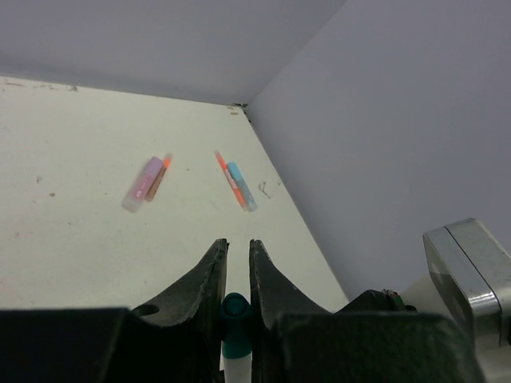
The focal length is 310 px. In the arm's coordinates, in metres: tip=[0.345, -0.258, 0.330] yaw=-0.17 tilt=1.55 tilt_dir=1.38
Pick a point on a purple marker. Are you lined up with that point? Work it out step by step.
Purple marker: at (145, 182)
Going straight down, the gripper lands at: (68, 364)
Error right in the picture ≈ 0.019 m
Error up in the picture ≈ 0.273 m
Picture right, in the arm's axes = (cos(yaw), sin(yaw)) = (cos(-0.17), sin(-0.17)) = (0.986, -0.169)
Picture up, in the arm's axes = (-sin(yaw), cos(yaw)) = (0.169, 0.986)
Move = error right · picture right + error up · picture up = 0.019 · (0.986, -0.169) + 0.273 · (0.169, 0.986) = (0.065, 0.266) m
Target = tip + move = (0.345, -0.258) + (0.065, 0.266) = (0.410, 0.008) m
Distance to move = √(0.065² + 0.266²) = 0.274 m
Lined up (within 0.02 m)? 0.274 ≥ 0.02, so no
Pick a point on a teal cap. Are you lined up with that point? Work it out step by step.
Teal cap: at (235, 319)
Going straight down, the gripper lands at: (68, 364)
Error right in the picture ≈ -0.007 m (measured in the arm's xy plane; from this camera angle, the point appears right of the landing spot)
Error up in the picture ≈ -0.038 m (measured in the arm's xy plane; from this camera angle, the point appears above the landing spot)
Picture right, in the arm's axes = (cos(yaw), sin(yaw)) = (cos(-0.17), sin(-0.17)) = (0.986, -0.169)
Picture up, in the arm's axes = (-sin(yaw), cos(yaw)) = (0.169, 0.986)
Move = error right · picture right + error up · picture up = -0.007 · (0.986, -0.169) + (-0.038) · (0.169, 0.986) = (-0.013, -0.036) m
Target = tip + move = (0.345, -0.258) + (-0.013, -0.036) = (0.332, -0.294) m
Distance to move = √((-0.013)² + (-0.036)²) = 0.038 m
Lined up (within 0.02 m)? 0.038 ≥ 0.02, so no
